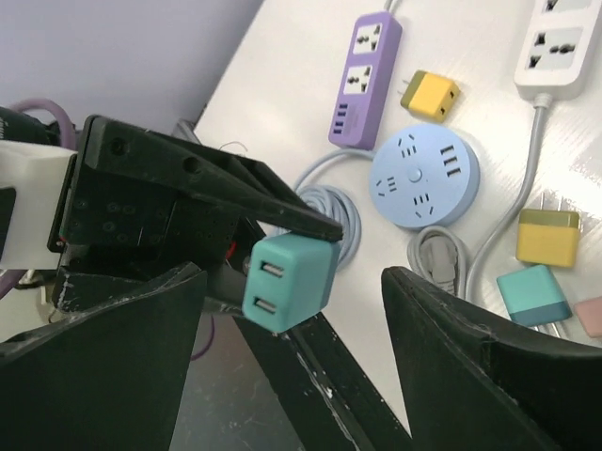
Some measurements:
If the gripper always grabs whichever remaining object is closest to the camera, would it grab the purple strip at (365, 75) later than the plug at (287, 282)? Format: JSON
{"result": "yes"}
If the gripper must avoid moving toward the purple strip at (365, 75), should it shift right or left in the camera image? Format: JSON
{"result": "left"}
